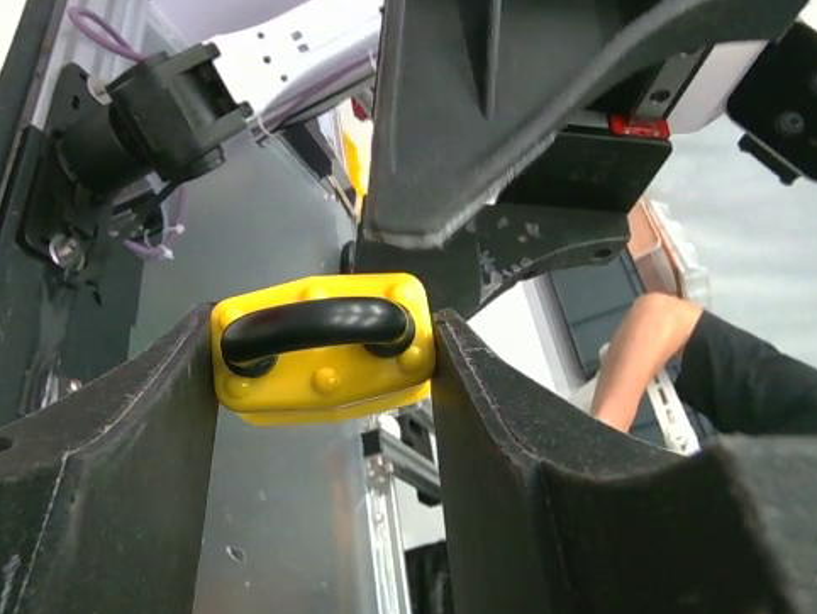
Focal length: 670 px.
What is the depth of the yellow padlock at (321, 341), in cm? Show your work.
Real size: about 3.0 cm
Opposite edges: (315, 277), (330, 422)
Size in pixels = sqrt((330 - 315)^2 + (422 - 277)^2) = 146 px
Distance from the camera = focal length * real size / size in pixels = 670 * 3.0 / 146 = 13.8 cm
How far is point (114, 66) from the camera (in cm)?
63.4
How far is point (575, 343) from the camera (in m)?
2.77
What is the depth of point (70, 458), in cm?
6.9
